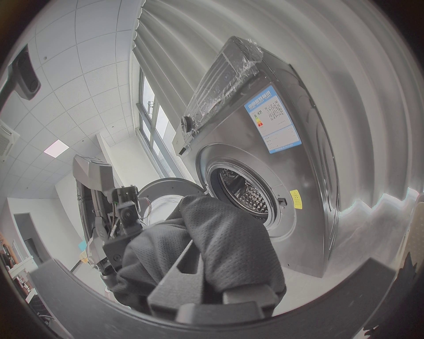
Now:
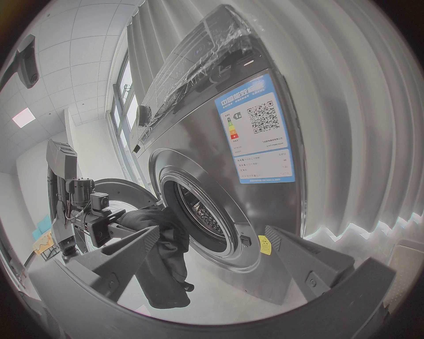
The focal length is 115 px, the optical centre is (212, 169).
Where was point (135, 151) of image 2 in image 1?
[180, 153]
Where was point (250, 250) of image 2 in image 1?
[287, 210]
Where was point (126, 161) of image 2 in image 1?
[162, 169]
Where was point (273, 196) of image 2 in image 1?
[292, 157]
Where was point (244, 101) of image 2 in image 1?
[262, 103]
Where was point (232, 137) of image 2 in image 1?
[259, 125]
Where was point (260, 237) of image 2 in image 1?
[291, 192]
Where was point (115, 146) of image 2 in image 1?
[150, 157]
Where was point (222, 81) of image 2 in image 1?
[246, 94]
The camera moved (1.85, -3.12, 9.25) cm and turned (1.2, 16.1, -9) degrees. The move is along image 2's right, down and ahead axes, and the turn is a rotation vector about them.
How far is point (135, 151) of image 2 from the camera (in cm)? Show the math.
Same point in image 1: (180, 153)
Lens distortion: too large to triangulate
Depth by eye ≈ 42.8 cm
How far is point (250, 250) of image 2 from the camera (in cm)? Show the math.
Same point in image 1: (287, 210)
Lens distortion: too large to triangulate
Depth by eye ≈ 20.3 cm
